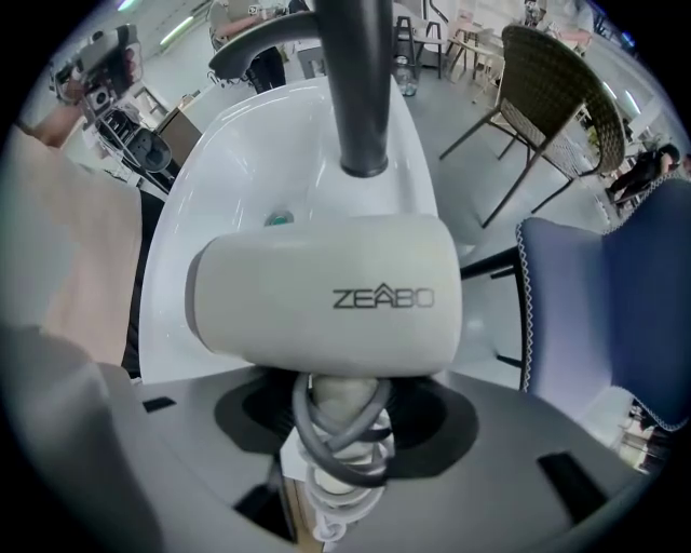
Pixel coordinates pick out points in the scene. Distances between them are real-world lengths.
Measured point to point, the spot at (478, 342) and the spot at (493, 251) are 43.6 cm apart.
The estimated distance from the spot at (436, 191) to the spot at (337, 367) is 91.6 cm.
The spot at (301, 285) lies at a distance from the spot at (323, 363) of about 4.4 cm.
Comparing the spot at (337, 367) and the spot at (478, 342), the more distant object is the spot at (478, 342).
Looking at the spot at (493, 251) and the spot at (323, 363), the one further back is the spot at (493, 251).
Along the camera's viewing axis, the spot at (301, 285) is 6.8 cm out.
